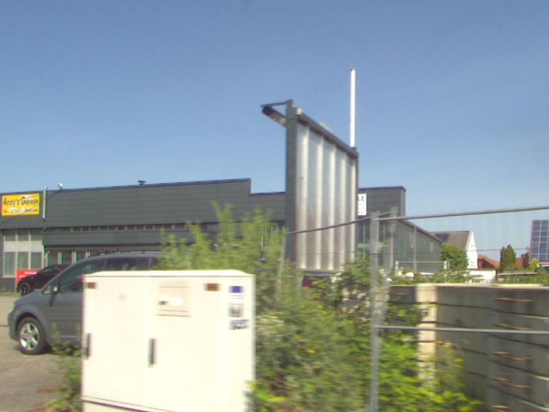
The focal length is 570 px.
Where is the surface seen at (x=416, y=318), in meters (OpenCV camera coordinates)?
(1.83, 1.38, 7.21)

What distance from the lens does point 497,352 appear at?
5.31 m

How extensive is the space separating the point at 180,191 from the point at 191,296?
28529 millimetres

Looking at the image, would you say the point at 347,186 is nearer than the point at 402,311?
No

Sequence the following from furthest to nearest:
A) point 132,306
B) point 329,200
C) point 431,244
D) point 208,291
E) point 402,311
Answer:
point 431,244, point 329,200, point 402,311, point 132,306, point 208,291

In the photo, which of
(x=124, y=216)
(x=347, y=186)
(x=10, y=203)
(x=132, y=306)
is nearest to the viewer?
(x=132, y=306)

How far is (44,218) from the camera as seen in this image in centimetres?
3601

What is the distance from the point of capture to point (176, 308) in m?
4.46

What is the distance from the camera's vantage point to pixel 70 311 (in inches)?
358

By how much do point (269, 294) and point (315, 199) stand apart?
5.96m

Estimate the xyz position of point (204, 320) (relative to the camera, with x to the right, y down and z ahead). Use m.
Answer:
(-0.52, 0.83, 4.28)

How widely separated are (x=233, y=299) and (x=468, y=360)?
11.1 feet

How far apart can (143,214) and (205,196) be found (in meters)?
4.14

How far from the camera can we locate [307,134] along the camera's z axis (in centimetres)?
1076

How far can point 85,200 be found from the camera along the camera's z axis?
3507cm

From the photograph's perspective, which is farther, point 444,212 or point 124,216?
point 124,216

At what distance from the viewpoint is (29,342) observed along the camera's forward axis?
374 inches

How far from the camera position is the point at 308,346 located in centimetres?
523

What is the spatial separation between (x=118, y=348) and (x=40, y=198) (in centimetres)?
3424

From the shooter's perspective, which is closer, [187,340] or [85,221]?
[187,340]

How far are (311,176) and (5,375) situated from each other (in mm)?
6016

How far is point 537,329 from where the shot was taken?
4.69 metres

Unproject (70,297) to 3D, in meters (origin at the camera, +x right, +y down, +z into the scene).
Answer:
(-3.22, 1.40, 9.12)
